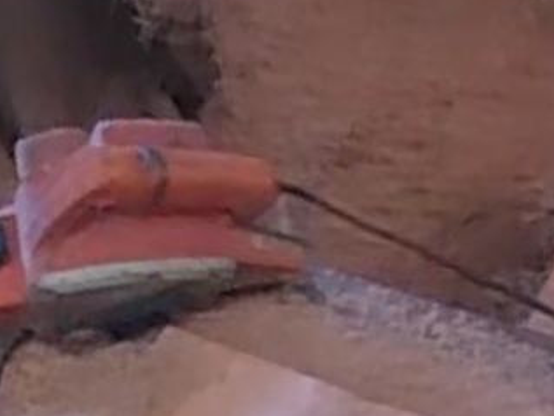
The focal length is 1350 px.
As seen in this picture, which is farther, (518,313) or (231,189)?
(518,313)

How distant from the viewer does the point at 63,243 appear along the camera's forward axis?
0.93 m

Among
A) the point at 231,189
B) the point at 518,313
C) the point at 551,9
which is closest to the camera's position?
the point at 231,189

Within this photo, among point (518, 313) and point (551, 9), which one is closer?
point (518, 313)

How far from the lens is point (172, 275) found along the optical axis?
0.96 m

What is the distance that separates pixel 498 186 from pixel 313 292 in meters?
0.66

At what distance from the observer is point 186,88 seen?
199.4 cm

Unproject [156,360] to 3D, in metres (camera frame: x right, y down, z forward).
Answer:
(-0.086, 0.109, 0.953)

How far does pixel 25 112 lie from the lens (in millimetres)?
2043

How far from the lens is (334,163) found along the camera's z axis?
161.6 cm

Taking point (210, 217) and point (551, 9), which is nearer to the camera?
point (210, 217)

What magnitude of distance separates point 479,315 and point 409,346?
0.07 meters

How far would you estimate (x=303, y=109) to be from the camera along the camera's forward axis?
5.361ft

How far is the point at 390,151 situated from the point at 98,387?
29.92 inches

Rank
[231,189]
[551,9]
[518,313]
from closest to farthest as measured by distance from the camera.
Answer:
[231,189] < [518,313] < [551,9]

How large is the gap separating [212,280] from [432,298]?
0.19 metres

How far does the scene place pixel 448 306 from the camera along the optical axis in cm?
105.2

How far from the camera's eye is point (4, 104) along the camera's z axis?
2029mm

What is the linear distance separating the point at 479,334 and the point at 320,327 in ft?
0.40

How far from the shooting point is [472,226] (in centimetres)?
165.5

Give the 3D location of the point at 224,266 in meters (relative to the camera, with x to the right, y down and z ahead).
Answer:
(-0.039, 0.043, 0.990)

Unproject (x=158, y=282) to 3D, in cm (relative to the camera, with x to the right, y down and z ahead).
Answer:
(-8.5, 5.3, 95.8)

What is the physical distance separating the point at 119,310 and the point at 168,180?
110mm
